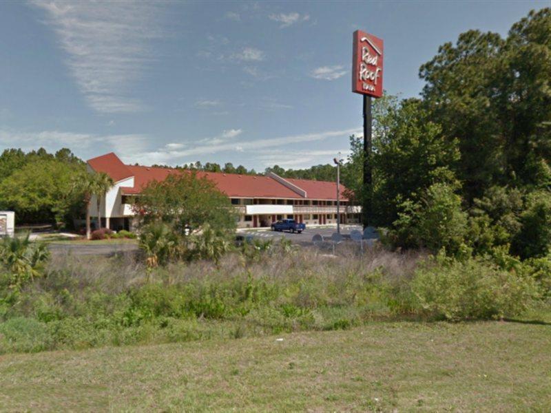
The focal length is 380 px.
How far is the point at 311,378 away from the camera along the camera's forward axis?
17.7ft

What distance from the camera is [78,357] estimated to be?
6.48 metres

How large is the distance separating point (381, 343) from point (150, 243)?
37.0 ft

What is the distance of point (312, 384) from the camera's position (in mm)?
5184

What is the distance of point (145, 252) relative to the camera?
16172 mm

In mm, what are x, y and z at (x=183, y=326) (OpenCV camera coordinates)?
(-2032, 2656, 8500)

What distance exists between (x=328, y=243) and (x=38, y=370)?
17.7 m

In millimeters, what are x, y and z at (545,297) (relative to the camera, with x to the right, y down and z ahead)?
(7591, 2569, 10828)

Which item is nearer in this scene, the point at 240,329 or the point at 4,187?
the point at 240,329

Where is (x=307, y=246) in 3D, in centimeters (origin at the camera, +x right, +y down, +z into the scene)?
(172, 216, 2066)

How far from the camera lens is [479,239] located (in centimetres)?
1616

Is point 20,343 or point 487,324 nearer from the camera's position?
point 20,343

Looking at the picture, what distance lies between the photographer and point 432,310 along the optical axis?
9.50m

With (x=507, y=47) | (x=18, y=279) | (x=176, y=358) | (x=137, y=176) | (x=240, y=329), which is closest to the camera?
(x=176, y=358)

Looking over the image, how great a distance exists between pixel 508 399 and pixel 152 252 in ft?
44.4

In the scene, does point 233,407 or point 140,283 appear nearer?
point 233,407

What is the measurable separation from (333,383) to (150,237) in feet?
40.5

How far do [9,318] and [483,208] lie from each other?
1851 cm

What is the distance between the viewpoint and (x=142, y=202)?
2527 cm

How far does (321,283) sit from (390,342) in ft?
15.0

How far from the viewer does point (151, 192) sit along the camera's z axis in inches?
989

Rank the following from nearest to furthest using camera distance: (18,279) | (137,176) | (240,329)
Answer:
(240,329) < (18,279) < (137,176)

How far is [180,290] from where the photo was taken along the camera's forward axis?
11.0m
